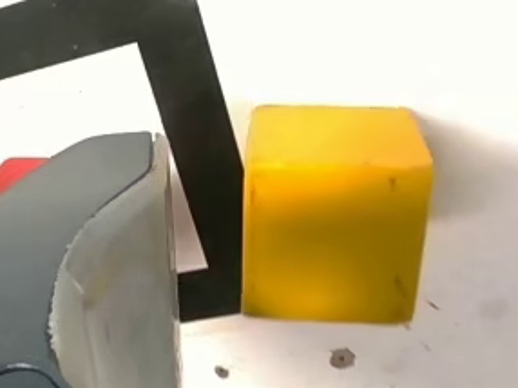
Q1. If the camera panned left, would the yellow block at (337, 189)'s distance from the centre of the view grow?
A: no B: yes
A1. B

Q2. Would the yellow block at (337, 189) be right of centre in a horizontally flipped copy of this image?
A: yes B: no
A2. B

